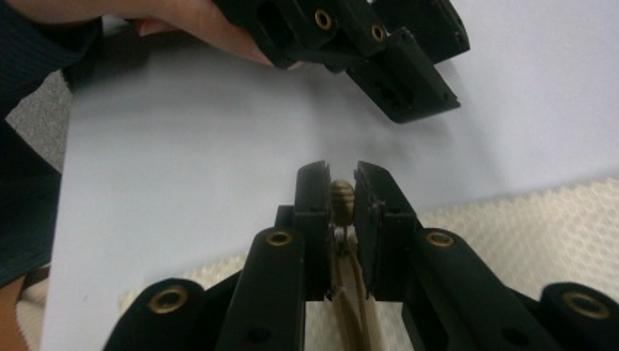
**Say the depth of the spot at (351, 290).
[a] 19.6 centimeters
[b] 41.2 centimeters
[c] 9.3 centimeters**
c

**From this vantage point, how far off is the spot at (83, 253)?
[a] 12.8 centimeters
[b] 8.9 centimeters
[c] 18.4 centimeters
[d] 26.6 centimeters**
a

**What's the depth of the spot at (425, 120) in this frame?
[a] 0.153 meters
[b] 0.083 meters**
a

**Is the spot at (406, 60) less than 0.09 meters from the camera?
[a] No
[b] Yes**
a

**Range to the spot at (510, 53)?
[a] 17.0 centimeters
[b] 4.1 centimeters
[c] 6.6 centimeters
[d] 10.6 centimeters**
a

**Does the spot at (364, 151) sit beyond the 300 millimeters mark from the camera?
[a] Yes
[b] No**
b

